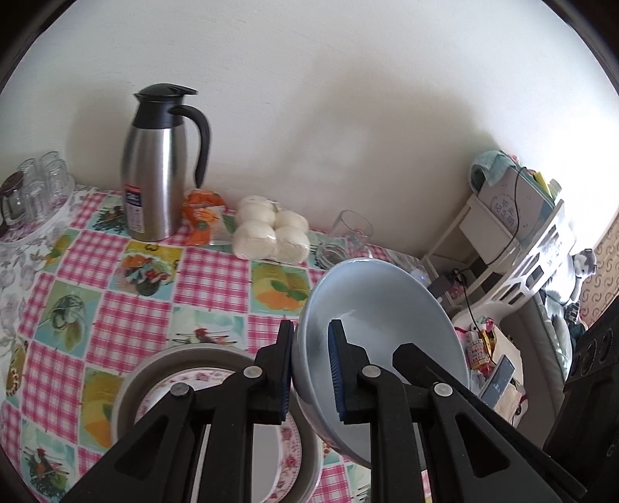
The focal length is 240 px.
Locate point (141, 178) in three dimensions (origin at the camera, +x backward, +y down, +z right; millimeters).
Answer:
(-286, -137, -263)

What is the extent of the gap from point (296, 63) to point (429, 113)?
0.322 metres

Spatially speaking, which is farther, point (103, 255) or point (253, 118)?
point (253, 118)

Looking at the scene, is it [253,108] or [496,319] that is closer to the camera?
[253,108]

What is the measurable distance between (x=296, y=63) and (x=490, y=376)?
78.5cm

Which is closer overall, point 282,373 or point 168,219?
point 282,373

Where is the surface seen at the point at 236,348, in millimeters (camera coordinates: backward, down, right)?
(-269, 101, -88)

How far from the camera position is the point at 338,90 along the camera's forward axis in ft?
1.250

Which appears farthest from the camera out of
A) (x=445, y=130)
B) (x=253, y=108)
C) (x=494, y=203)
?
(x=494, y=203)

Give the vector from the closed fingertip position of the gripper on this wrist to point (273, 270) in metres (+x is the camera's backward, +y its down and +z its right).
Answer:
(-0.316, -0.026, -0.066)

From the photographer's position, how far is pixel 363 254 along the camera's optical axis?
46.8cm

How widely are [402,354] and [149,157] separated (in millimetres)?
396

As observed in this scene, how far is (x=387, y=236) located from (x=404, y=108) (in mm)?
388

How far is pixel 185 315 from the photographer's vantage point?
31.8 cm

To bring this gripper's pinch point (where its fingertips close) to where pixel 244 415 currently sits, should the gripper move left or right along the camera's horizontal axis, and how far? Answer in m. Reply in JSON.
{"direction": "left", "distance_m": 0.018}

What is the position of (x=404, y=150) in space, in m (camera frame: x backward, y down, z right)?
(-0.498, -0.282, 0.233)

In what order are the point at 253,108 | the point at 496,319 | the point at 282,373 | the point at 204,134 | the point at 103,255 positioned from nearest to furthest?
the point at 282,373
the point at 204,134
the point at 103,255
the point at 253,108
the point at 496,319

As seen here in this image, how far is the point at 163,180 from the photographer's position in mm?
314

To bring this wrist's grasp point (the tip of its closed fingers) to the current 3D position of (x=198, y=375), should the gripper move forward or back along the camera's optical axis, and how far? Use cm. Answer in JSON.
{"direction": "forward", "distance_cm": 10.0}

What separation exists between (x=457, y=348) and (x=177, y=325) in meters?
0.339

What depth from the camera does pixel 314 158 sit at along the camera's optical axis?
494 millimetres

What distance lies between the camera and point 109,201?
38.1 centimetres

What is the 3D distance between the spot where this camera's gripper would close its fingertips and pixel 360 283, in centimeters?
3.9

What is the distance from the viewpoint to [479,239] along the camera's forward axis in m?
0.553

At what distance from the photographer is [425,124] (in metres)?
0.445

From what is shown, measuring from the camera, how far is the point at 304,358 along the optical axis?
8.5 cm

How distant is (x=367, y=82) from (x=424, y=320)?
47.4 centimetres
